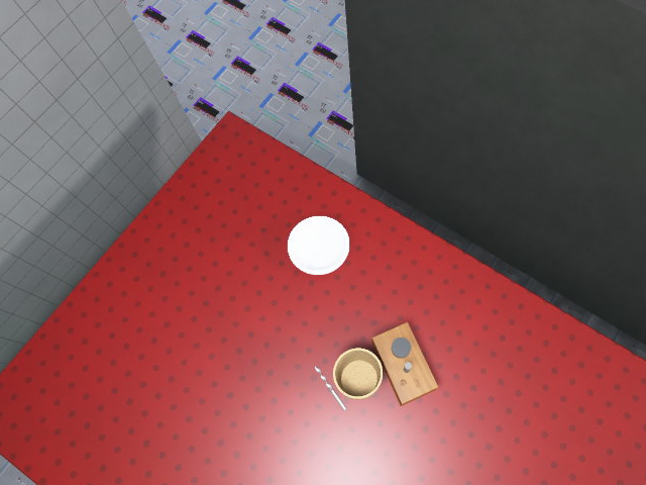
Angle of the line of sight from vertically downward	21 deg
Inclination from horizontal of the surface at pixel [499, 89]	90 deg
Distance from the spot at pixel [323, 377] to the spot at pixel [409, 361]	11 cm
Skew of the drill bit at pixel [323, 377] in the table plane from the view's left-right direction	55 deg
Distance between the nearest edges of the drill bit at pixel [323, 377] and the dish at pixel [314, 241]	11 cm
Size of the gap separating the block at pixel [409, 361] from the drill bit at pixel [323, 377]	6 cm
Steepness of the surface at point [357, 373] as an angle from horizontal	0 deg
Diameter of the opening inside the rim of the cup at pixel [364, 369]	5 cm
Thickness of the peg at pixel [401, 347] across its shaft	2 cm
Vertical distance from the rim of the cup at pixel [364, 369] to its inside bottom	5 cm
